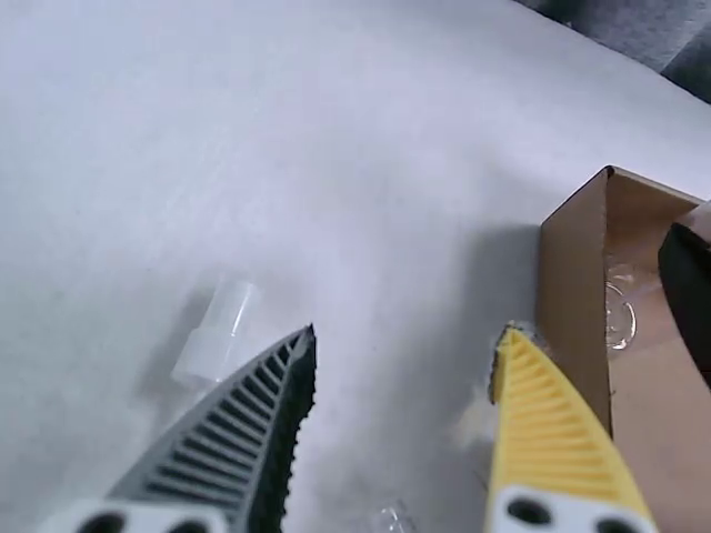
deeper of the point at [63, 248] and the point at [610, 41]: the point at [610, 41]
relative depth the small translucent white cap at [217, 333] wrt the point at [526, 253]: -65 mm
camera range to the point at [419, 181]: 256 mm
